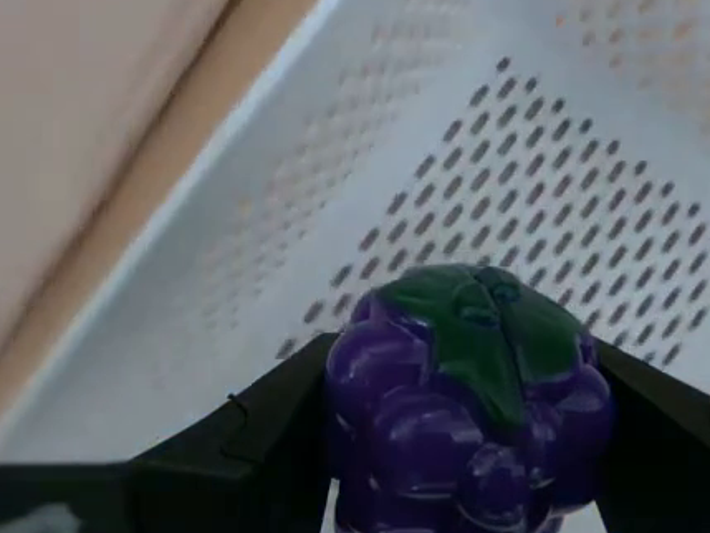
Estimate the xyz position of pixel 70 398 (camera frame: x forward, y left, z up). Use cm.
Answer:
(18.9, 9.6, -4.5)

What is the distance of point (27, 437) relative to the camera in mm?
189

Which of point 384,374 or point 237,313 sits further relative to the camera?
point 237,313

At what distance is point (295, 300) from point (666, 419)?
0.129 meters

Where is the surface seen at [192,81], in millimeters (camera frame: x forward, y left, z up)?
(186, 55, 63)

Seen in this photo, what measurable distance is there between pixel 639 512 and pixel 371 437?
0.041 meters

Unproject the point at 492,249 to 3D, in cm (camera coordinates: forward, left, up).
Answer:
(17.5, -4.6, 0.6)

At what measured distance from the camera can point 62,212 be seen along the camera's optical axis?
187mm

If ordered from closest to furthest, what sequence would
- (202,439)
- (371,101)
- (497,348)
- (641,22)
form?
(202,439), (497,348), (641,22), (371,101)

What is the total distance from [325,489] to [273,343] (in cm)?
9.8

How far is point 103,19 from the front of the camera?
0.185m

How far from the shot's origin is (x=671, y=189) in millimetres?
169

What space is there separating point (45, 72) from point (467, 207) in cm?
14.9

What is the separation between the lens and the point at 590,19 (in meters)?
0.149

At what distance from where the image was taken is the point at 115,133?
0.185 m

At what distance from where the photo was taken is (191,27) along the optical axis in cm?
18.1

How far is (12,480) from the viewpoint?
36 millimetres

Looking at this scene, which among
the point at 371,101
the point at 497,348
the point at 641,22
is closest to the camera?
the point at 497,348

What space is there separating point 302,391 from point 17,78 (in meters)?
0.173

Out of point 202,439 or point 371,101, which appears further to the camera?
point 371,101

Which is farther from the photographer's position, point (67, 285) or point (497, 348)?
point (67, 285)

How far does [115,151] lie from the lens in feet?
0.606
